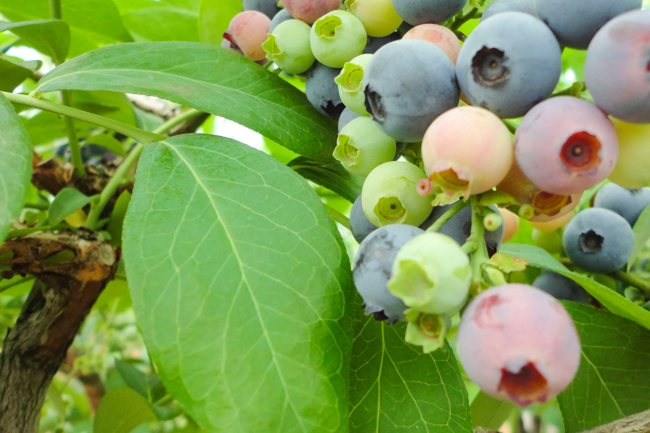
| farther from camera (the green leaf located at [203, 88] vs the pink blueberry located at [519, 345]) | green leaf |
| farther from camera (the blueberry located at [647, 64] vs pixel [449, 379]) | pixel [449, 379] |
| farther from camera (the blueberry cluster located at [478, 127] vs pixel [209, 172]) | pixel [209, 172] |
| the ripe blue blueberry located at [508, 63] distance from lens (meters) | 0.092 |
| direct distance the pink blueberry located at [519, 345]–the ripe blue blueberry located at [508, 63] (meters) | 0.037 |
